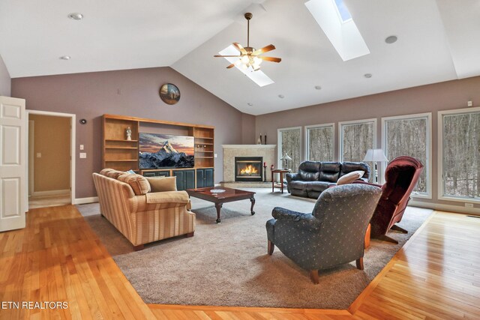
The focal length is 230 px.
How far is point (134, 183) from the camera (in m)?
2.90
